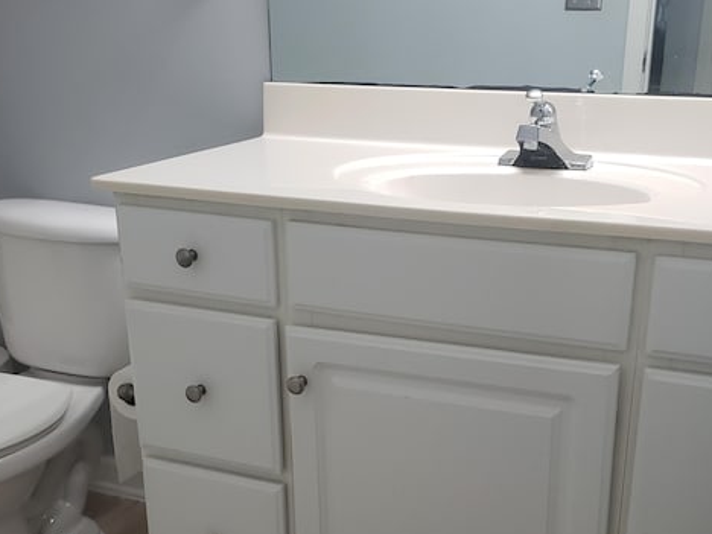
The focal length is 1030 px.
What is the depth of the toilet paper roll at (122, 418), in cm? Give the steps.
Edges: (118, 370), (130, 482)
Real size ~ 20.8 cm
Size in pixels = sqrt((130 - 118)**2 + (482 - 370)**2) = 113 px
Distance = focal length * real size / size in pixels = 1030 * 20.8 / 113 = 189.6 cm
